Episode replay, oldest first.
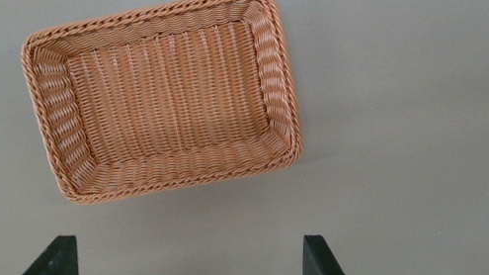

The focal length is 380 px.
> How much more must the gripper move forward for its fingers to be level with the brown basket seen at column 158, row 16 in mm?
330
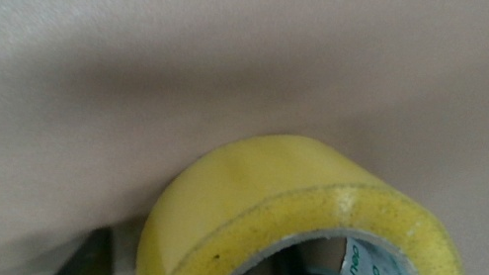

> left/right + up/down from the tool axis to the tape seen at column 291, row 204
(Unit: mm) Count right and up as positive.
32, 38
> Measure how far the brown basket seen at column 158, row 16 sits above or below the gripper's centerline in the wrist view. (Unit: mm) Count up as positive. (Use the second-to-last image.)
138
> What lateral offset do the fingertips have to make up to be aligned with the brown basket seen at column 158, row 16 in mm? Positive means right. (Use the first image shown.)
-62
